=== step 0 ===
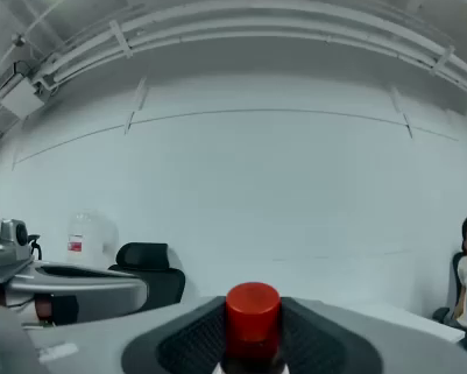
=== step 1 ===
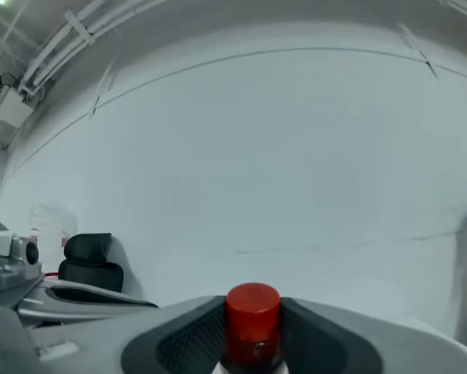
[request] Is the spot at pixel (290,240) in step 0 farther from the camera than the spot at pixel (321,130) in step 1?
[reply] Yes.
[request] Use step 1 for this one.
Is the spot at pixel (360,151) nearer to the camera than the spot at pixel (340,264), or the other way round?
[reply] The spot at pixel (340,264).
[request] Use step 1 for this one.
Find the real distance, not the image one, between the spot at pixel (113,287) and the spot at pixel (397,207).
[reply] About 1.249 metres.
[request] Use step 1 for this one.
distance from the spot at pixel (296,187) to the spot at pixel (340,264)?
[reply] About 0.336 metres.
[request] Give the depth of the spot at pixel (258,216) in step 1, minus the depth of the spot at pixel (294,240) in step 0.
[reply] -0.304 metres.
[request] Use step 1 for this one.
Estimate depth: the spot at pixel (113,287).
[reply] About 0.644 metres.
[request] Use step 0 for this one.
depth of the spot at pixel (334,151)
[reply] About 1.118 metres.
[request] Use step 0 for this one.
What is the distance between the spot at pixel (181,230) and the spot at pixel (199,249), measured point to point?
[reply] About 0.175 metres.
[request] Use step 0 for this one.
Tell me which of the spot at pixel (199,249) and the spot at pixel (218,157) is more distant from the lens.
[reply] The spot at pixel (218,157).
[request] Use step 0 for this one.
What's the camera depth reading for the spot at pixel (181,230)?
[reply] About 1.076 metres.
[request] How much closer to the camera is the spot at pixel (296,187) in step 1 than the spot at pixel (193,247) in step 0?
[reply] 0.378 metres.
